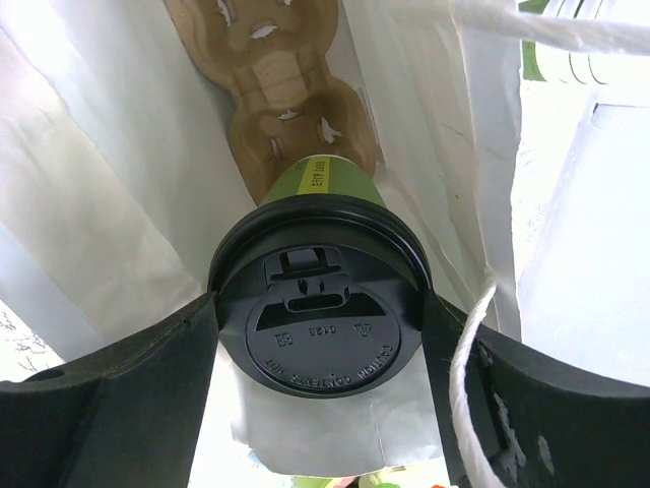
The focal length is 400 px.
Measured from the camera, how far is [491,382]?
8.5 cm

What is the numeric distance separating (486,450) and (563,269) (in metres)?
0.64

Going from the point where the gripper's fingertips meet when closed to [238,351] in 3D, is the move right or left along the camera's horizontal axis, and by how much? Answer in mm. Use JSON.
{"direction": "left", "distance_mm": 32}

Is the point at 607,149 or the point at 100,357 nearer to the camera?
the point at 100,357

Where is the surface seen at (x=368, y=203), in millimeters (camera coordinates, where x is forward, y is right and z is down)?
(140, 15, -16)

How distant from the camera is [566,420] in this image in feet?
0.19

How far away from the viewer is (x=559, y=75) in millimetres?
368

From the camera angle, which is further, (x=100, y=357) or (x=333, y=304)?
(x=333, y=304)

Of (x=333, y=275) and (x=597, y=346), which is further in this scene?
(x=597, y=346)

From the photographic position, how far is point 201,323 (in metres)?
0.12

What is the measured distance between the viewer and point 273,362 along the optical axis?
15.5 cm

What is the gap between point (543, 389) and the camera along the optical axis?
65 mm

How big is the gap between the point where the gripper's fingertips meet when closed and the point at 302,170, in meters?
0.07

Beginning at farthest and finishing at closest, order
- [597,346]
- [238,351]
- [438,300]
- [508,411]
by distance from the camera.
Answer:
[597,346]
[238,351]
[438,300]
[508,411]

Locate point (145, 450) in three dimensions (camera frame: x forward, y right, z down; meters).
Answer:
(0.085, -0.039, 0.043)

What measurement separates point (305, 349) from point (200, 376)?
0.04 meters

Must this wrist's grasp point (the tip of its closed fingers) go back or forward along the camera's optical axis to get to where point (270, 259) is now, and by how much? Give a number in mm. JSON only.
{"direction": "back", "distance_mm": 18}

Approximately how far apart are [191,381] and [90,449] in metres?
0.05

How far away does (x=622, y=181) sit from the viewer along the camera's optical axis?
57.7 cm

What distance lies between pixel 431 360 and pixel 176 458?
8.2 centimetres

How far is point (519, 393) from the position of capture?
0.239ft

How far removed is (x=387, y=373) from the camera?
157mm

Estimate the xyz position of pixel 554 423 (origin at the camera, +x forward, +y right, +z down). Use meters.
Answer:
(0.062, 0.036, 0.027)

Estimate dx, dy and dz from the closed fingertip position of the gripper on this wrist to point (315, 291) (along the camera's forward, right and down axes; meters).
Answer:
(-0.011, -0.002, -0.004)

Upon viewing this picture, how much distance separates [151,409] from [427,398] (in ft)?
0.39

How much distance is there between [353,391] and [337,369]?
0.01m

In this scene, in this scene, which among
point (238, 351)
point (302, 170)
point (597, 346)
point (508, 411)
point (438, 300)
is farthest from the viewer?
point (597, 346)
